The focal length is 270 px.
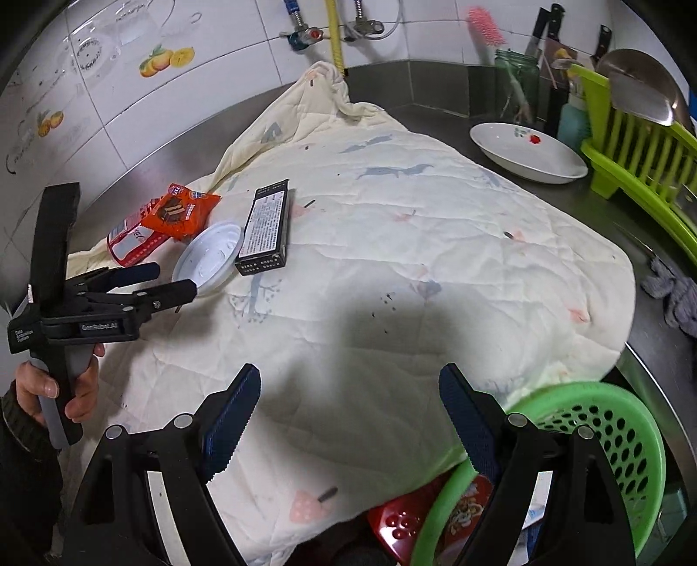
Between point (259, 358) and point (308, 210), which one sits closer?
point (259, 358)

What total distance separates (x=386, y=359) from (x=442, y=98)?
22.66 inches

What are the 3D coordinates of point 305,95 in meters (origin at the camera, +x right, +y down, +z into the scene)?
(-0.075, -0.357, 0.375)

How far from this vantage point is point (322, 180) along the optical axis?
12.35 inches

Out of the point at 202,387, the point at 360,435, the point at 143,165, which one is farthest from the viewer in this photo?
the point at 143,165

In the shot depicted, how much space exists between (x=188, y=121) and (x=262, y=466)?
51.5cm

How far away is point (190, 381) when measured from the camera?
0.183 m

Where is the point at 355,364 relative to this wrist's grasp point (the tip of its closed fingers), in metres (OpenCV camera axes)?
(0.004, 0.007, 0.040)

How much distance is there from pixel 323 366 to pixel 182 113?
47.9cm

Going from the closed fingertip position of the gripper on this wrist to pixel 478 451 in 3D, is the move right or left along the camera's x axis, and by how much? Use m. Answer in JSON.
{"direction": "right", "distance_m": 0.041}

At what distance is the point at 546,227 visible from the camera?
0.201 m

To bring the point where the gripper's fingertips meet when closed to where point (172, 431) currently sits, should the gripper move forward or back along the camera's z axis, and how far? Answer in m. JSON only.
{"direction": "back", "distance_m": 0.067}

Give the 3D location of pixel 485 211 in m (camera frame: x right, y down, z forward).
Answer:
(0.135, -0.083, 0.228)

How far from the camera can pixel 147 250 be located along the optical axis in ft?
1.000

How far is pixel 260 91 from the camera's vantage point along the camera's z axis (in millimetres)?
370

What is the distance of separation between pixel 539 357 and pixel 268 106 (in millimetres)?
536

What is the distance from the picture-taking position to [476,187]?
0.826ft

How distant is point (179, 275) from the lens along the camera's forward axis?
241 millimetres

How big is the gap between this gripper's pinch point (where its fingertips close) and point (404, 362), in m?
0.048

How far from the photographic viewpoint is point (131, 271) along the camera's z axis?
20.6 centimetres

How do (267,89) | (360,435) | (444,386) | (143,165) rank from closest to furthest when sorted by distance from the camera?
(444,386) → (360,435) → (143,165) → (267,89)

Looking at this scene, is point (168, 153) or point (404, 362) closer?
point (404, 362)

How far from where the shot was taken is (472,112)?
1.351ft

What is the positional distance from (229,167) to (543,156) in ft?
1.669

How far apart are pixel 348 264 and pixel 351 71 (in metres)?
0.476

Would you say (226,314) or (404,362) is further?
(226,314)

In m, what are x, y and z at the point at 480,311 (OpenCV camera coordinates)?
(0.092, 0.010, 0.170)
